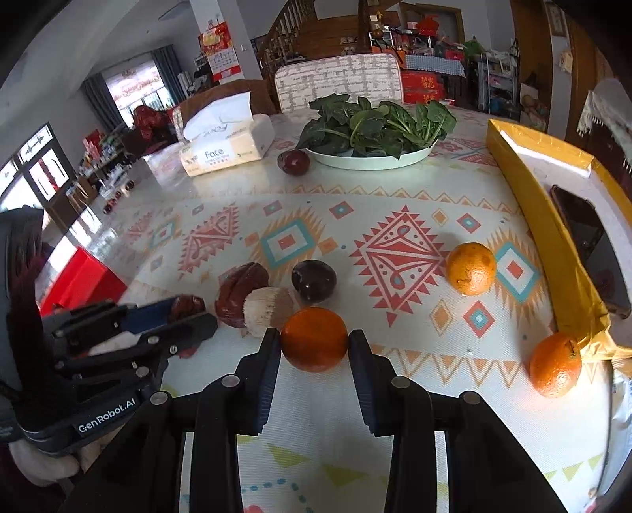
### Determine which object is narrower in real life: the orange seen at (315, 334) or the tissue box seen at (227, 145).
orange

### To end up at the red fruit seen at (295, 163), does the orange seen at (315, 334) have to move farther from the camera or closer to it?
farther

### To get the tissue box seen at (227, 145) over to the orange seen at (315, 334), would it have to move closer to the camera or farther from the camera?
closer

### From what you can see on screen, is the red fruit seen at (295, 163) up or down from the orange seen at (315, 334)?
up

### Quick one: in the image, is the orange seen at (315, 334) down or up from the tissue box seen at (227, 145)?
down

